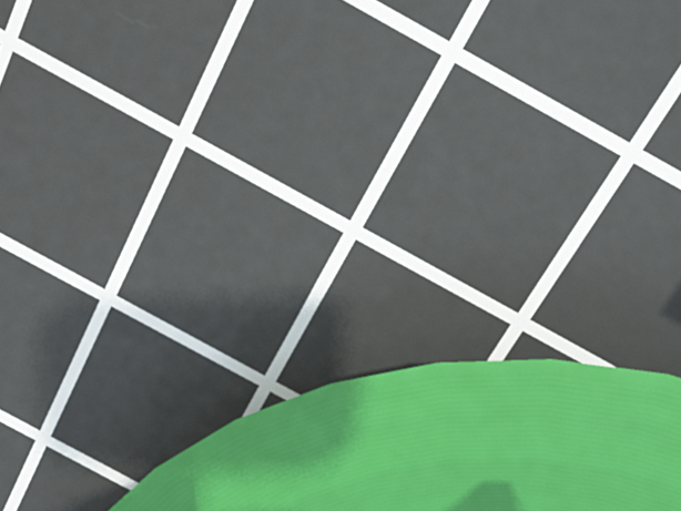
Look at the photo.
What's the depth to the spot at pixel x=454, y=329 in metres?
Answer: Looks like 0.152m.
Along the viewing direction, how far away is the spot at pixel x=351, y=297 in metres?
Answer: About 0.153m.
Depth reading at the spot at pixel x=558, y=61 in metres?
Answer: It's roughly 0.136m from the lens.
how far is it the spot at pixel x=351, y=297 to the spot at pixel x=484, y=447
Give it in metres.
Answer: Around 0.046m, point to point.
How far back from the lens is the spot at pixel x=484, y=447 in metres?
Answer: Somewhere near 0.144m.
